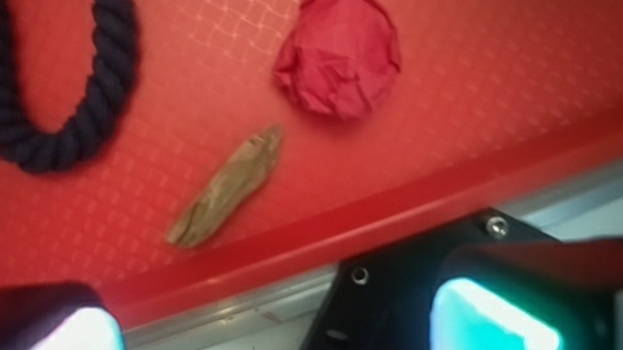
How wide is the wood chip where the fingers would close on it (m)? 0.015
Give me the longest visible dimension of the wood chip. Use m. 0.063
